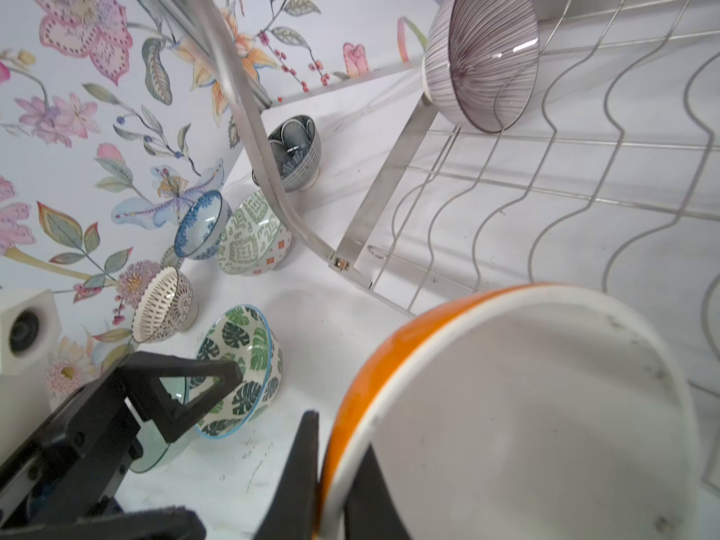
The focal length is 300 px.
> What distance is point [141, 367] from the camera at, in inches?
7.5in from the camera.
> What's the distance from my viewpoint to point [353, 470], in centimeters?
The depth is 6.7cm.
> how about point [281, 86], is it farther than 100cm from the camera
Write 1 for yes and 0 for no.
0
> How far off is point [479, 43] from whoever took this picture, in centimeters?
Around 27.1cm.
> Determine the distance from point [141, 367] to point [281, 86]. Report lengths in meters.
Around 0.608m.
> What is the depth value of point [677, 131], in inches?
It's roughly 9.1in from the lens.
